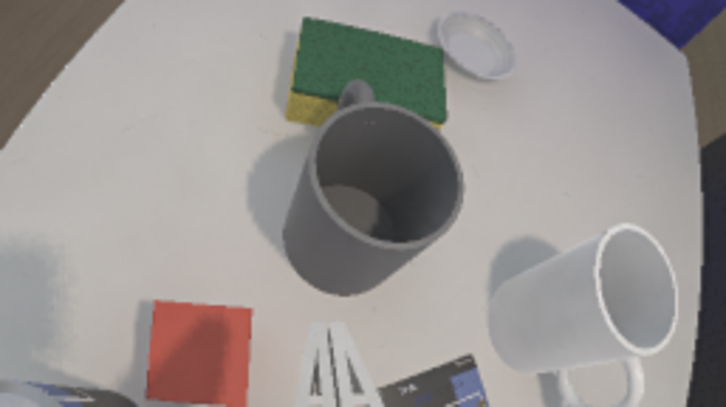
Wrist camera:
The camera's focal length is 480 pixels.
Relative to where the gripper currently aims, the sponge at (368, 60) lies 0.045 meters to the right and 0.043 meters up.
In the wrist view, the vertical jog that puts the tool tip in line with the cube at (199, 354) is 0.070 meters down.
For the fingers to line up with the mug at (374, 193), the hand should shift 0.046 meters to the right.
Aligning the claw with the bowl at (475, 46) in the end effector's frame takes 0.155 meters to the right and 0.052 meters up.
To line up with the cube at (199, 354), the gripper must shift left.
